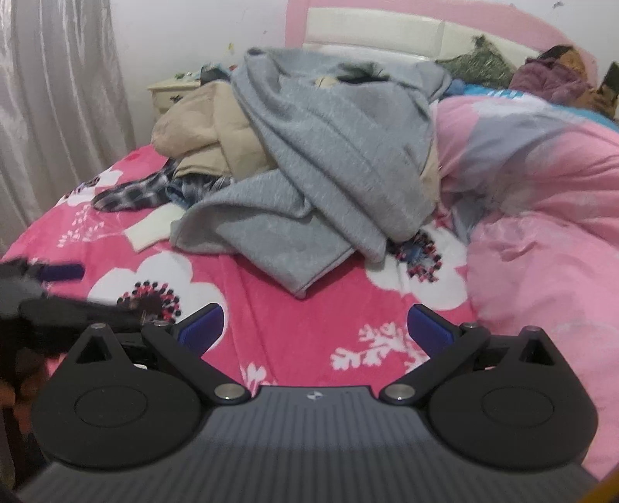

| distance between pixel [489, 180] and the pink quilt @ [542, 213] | 9.9 centimeters. |
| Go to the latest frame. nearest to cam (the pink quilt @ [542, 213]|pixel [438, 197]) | The pink quilt @ [542, 213]. |
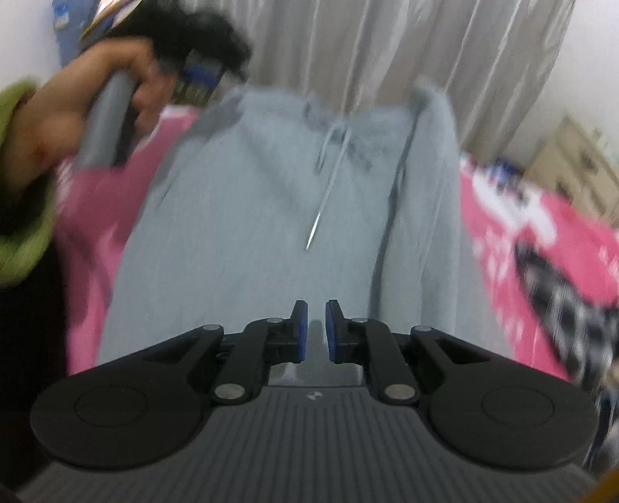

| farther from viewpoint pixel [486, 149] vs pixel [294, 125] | Pixel [486, 149]. |
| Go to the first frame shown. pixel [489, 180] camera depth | 35.5 centimeters. |
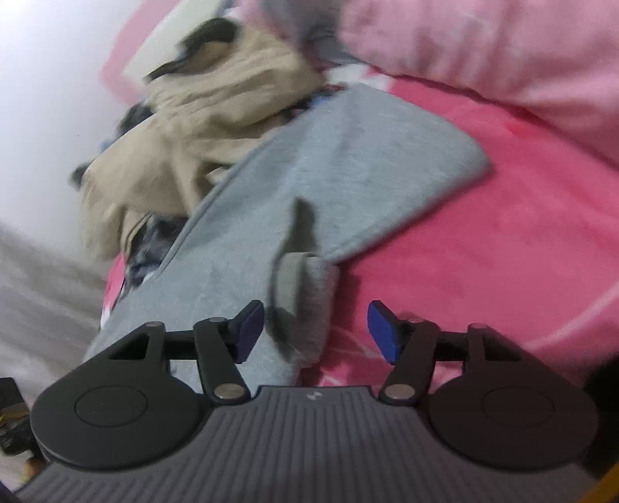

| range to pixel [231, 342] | 9.1 centimeters. |
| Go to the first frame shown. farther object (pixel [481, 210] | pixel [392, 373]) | Pixel [481, 210]. |
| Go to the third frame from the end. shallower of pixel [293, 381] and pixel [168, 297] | Pixel [293, 381]. |
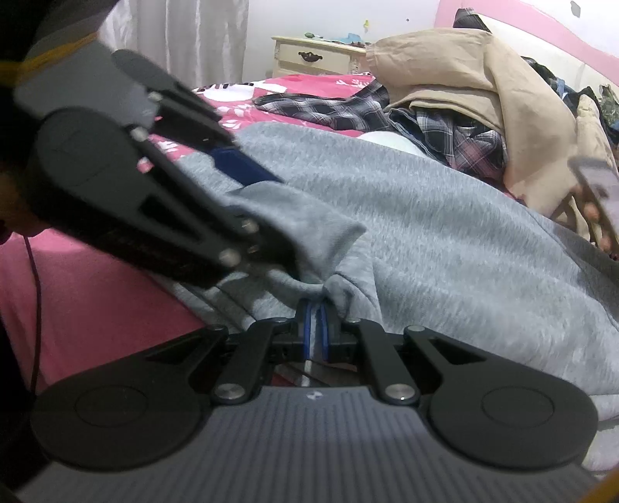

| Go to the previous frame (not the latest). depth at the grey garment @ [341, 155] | 27.7 centimeters. |
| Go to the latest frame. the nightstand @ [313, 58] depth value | 111.9 centimeters. |
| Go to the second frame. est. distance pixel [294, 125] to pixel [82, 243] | 26.9 centimeters. |
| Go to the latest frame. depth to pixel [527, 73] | 23.5 centimeters. |
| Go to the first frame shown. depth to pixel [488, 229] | 35.0 centimeters. |
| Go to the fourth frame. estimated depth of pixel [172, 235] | 7.1 centimeters. |
